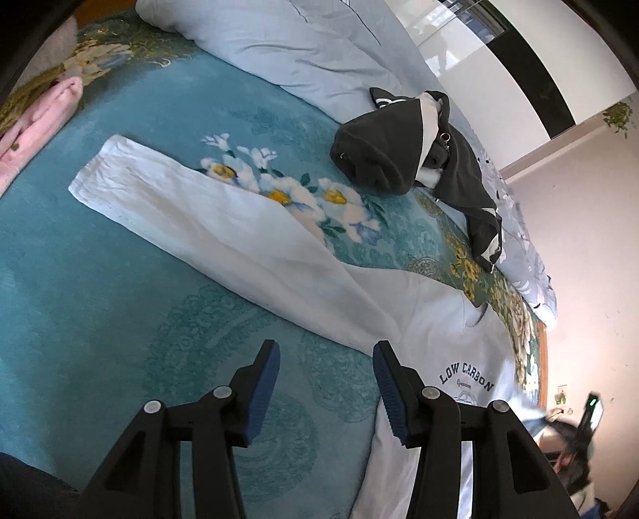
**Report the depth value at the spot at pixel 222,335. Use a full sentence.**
The distance from the camera to the spot at pixel 222,335 comes out to 7.0 inches.

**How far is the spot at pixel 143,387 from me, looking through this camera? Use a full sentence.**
The depth of the spot at pixel 143,387 is 5.2 inches.

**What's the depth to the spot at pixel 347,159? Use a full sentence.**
The spot at pixel 347,159 has a depth from the camera of 11.7 inches.

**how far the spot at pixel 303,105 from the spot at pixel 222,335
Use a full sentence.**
The spot at pixel 222,335 lies at a distance from the spot at pixel 303,105 of about 14.7 inches.

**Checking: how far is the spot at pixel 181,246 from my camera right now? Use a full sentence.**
In camera coordinates, the spot at pixel 181,246 has a depth of 7.2 inches.

